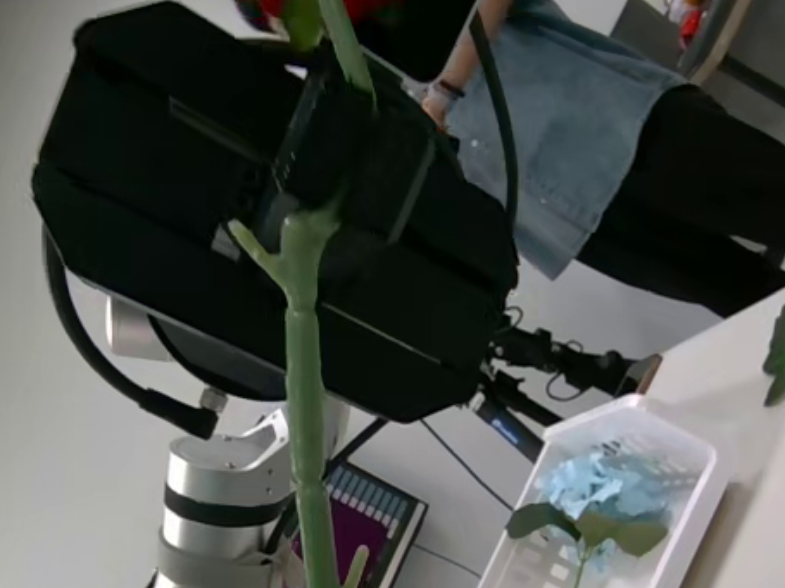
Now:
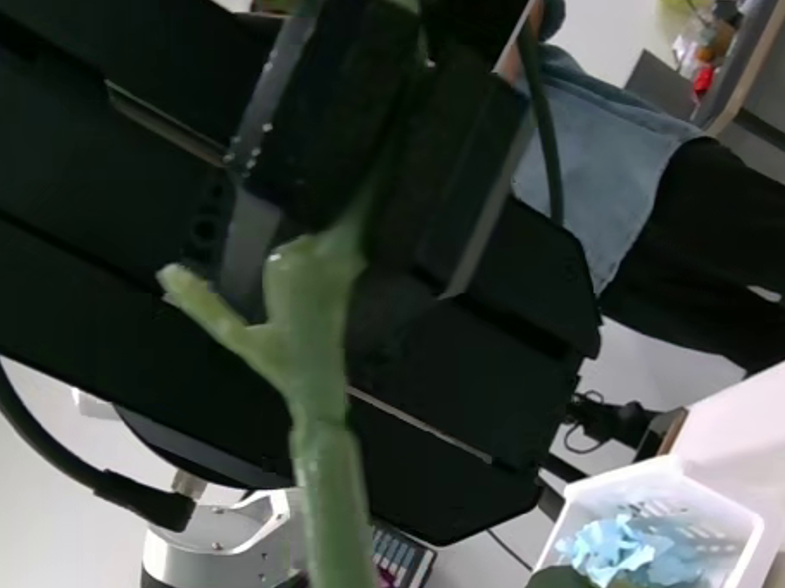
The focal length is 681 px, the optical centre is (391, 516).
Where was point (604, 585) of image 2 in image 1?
[577, 516]
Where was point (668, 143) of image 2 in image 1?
[650, 93]
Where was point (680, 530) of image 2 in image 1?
[648, 466]
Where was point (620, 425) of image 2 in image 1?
[599, 373]
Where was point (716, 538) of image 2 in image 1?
[679, 473]
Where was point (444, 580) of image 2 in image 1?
[434, 531]
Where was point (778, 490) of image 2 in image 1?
[735, 427]
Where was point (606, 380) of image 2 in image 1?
[588, 330]
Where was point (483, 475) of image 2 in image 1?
[434, 373]
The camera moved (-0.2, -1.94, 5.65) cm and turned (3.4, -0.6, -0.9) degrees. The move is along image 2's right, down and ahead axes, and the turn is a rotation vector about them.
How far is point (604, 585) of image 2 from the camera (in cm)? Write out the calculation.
Same point in image 1: (577, 516)
Lens distortion: small
With the camera's turn undone = (577, 516) rotated by (-3.4, 0.6, 0.9) degrees = (585, 560)
Parallax in y = 560 - 585 = -25 px
Pixels from centre = 560 - 516 = 44 px
Depth = (focal length · move down - pixels from centre · move ahead) / parallax = (681 · (-1.94) - 44 · 5.65) / (-25) = (-1321.14 - 248.6) / (-25) = -1569.74 / (-25) = 62.8 cm
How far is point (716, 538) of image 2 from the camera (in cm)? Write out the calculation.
Same point in image 1: (679, 473)
Lens distortion: small
With the camera's turn undone = (679, 473) rotated by (-3.4, 0.6, 0.9) degrees = (687, 518)
Parallax in x = 687 - 716 = -29 px
Pixels from centre = 687 - 391 = 296 px
Depth = (focal length · move right - pixels from centre · move ahead) / parallax = (681 · (-0.2) - 296 · 5.65) / (-29) = (-136.2 - 1672.4) / (-29) = -1808.6 / (-29) = 62.4 cm
